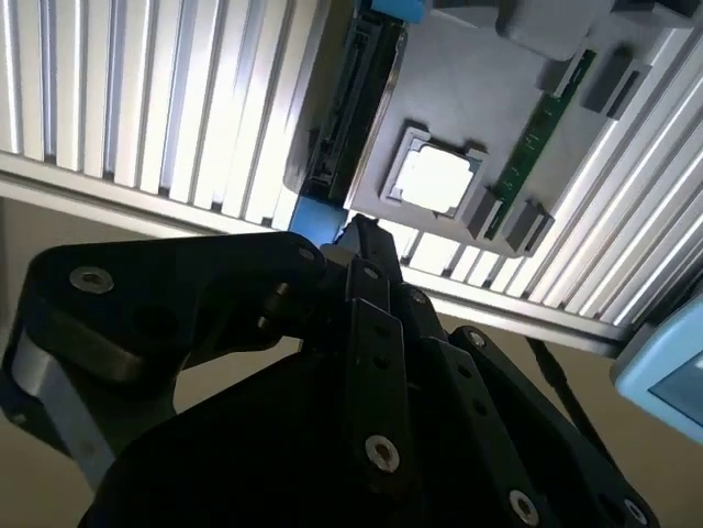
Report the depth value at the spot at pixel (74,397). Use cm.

6.5 cm

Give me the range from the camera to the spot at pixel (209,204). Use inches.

13.1 in

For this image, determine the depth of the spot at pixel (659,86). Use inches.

11.6 in

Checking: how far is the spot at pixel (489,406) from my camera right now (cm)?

8.6 cm

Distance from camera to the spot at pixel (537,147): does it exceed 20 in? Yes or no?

no

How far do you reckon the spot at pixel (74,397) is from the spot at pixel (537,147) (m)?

0.294 m

